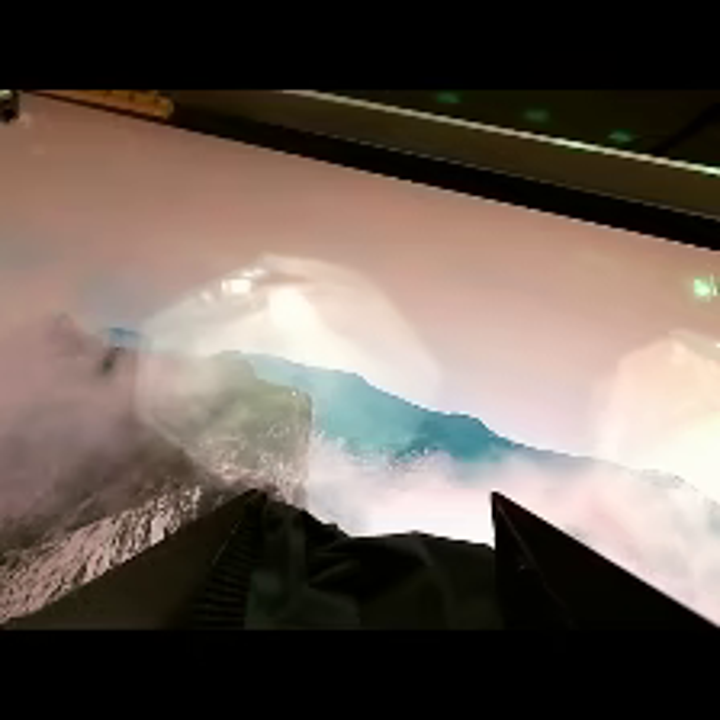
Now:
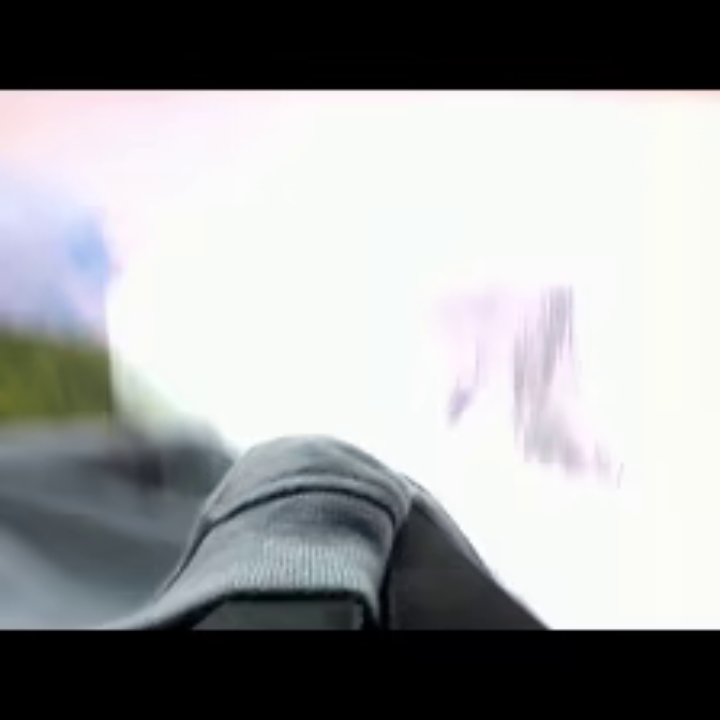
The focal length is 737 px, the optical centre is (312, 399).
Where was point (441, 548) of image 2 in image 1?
on the gripper
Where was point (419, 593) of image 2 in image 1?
on the gripper
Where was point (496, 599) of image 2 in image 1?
on the gripper
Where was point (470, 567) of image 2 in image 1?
on the gripper
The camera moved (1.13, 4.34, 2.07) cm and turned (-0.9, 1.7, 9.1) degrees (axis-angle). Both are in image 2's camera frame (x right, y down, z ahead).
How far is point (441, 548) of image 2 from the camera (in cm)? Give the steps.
Match in image 1: it moves with the camera, so can't triangulate
Estimated depth ≈ 13.1 cm
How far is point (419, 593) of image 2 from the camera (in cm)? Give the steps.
Match in image 1: it moves with the camera, so can't triangulate
Estimated depth ≈ 11.4 cm
